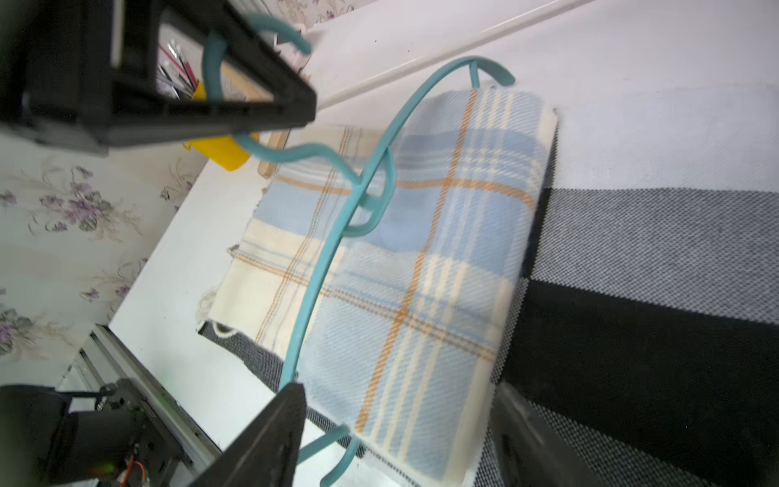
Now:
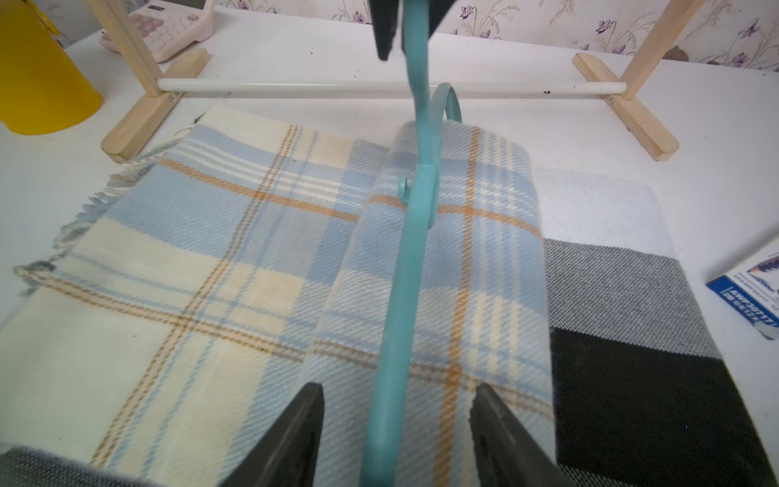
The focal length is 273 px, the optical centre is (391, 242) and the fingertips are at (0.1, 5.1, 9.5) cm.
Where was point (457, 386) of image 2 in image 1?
[401, 323]
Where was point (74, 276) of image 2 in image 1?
[244, 251]
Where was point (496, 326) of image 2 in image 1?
[443, 282]
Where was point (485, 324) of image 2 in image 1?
[434, 280]
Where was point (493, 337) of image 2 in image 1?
[439, 290]
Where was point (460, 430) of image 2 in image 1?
[395, 350]
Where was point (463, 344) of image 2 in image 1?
[415, 295]
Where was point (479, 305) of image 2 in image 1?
[431, 265]
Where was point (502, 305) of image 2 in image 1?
[451, 265]
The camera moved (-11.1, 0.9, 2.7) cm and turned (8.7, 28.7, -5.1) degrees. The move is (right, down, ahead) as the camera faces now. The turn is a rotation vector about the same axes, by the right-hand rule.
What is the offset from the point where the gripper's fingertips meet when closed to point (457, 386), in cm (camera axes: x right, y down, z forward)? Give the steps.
In image 1: (401, 323)
Lens distortion: small
Without the rotation = (401, 323) rotated by (-8.7, -28.7, 5.1) degrees = (238, 379)
Shift in x = 238 - 457 = -219 px
Pixels from centre = 238 - 391 = -153 px
Depth = (focal length × move right - pixels from centre × move ahead) / shift = (273 × (-11.1) - (-153) × 2.7) / (-219) = (-3030.3 - (-413.1)) / (-219) = -2617.2 / (-219) = 12.0 cm
Right of the camera ≈ 2.9 cm
Down from the camera ≈ 5.9 cm
Offset = (right, down, depth) - fingertips = (2.9, 5.9, 12.0) - (0.1, 5.1, 9.5) = (2.8, 0.8, 2.5) cm
Is that point where the fingertips would close? no
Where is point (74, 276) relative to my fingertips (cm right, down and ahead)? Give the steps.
In image 1: (244, 251)
Lens distortion: small
Without the rotation = (244, 251) rotated by (-8.7, -28.7, 5.1) degrees = (-39, 282)
Shift in x = -39 - 74 = -113 px
Pixels from centre = -39 - 391 = -430 px
Depth = (focal length × move right - pixels from centre × move ahead) / shift = (273 × (-11.1) - (-430) × 2.7) / (-113) = (-3030.3 - (-1161)) / (-113) = -1869.3 / (-113) = 16.5 cm
Right of the camera ≈ -19.3 cm
Down from the camera ≈ 1.9 cm
Offset = (right, down, depth) - fingertips = (-19.3, 1.9, 16.5) - (0.1, 5.1, 9.5) = (-19.4, -3.2, 7.0) cm
Is that point where the fingertips would close? no
